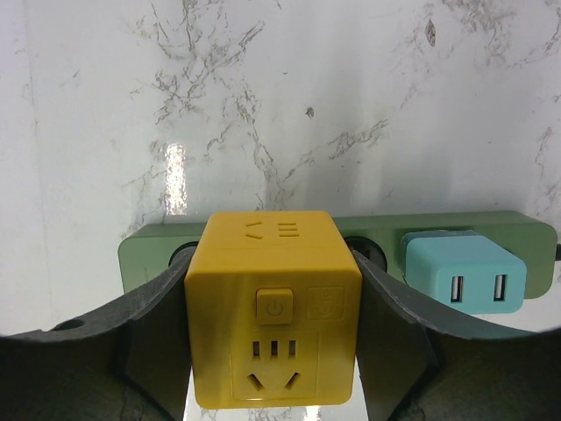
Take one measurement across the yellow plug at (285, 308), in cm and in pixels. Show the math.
Physical size ≈ 5.5 cm
Edges: (188, 312), (358, 306)
Size in pixels = sqrt((358 - 188)^2 + (312 - 306)^2) = 170 px
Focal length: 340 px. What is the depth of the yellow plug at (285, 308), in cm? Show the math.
Distance = focal length * physical size / size in pixels = 340 * 5.5 / 170 = 11.0 cm
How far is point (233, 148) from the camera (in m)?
0.213
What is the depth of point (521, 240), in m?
0.185
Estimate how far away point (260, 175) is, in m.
0.215
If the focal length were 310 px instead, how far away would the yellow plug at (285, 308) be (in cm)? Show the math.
Distance = focal length * physical size / size in pixels = 310 * 5.5 / 170 = 10.0 cm
